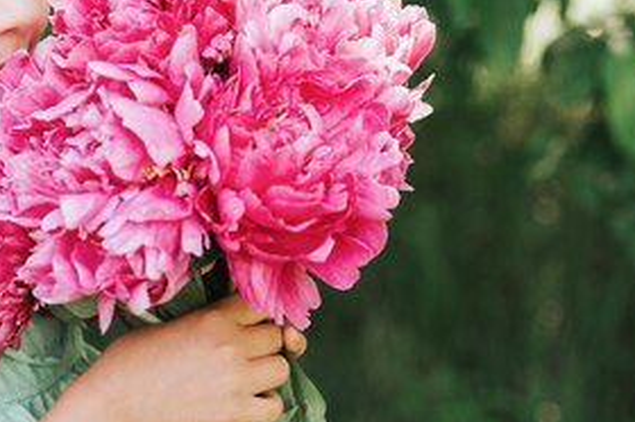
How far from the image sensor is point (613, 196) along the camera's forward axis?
2876 millimetres

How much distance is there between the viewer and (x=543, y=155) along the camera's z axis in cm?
296

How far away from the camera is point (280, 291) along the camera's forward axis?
4.42 ft

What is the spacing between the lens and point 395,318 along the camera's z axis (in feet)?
14.2

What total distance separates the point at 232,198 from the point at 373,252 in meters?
0.14

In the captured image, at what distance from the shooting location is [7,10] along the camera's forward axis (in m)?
1.55

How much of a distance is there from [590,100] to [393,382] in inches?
56.0

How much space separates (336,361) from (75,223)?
2930 mm

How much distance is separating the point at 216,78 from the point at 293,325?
233 mm

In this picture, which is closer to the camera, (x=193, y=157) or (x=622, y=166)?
(x=193, y=157)

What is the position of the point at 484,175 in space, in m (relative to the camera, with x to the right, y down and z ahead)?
(0.46, -0.10, 4.68)

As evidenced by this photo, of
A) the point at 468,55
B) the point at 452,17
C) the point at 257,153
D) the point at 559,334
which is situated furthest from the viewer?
the point at 559,334

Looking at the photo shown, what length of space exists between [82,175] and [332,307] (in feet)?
10.1

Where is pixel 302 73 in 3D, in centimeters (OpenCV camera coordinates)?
(-1, -11, 131)

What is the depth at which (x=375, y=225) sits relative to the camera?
1.35m

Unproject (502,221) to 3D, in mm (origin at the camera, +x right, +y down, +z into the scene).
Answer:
(492, 27, 4550)

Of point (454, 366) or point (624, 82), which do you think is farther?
point (454, 366)

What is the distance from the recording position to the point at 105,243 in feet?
4.17

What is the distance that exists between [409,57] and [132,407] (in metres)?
0.38

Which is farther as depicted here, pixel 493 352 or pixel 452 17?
pixel 493 352

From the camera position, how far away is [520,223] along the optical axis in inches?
176

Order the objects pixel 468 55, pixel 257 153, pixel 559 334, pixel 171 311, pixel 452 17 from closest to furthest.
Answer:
1. pixel 257 153
2. pixel 171 311
3. pixel 452 17
4. pixel 468 55
5. pixel 559 334

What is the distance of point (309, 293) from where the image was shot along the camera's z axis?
4.49 feet
